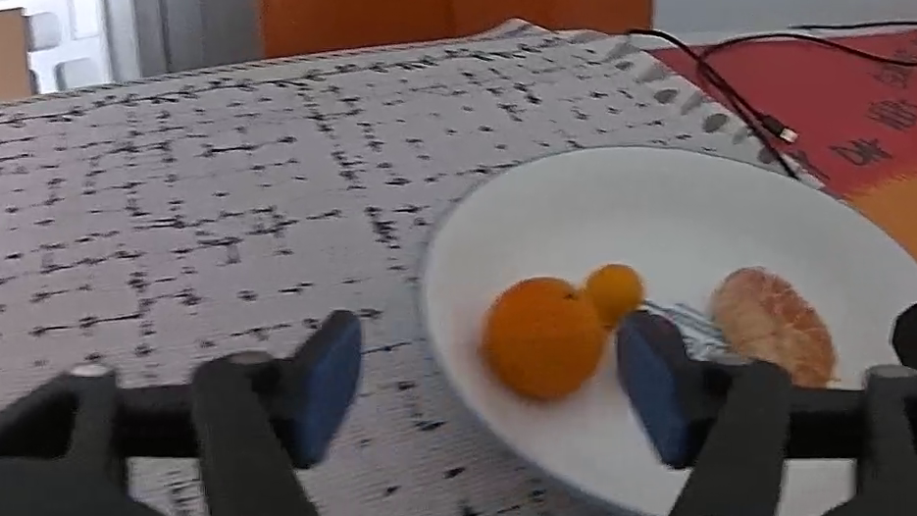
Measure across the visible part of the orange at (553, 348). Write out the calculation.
Real size ~ 4.0 cm
Edge pixels: (500, 296), (585, 380)
Size in the image = sqrt((585 - 500)**2 + (380 - 296)**2) = 120 px
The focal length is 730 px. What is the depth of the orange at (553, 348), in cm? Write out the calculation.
Distance = focal length * real size / size in the image = 730 * 4.0 / 120 = 24.3 cm
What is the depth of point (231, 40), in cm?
162.3
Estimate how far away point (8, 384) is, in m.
0.21
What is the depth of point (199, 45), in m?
1.60
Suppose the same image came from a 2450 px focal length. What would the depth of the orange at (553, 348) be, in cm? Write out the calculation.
Distance = focal length * real size / size in the image = 2450 * 4.0 / 120 = 81.7 cm
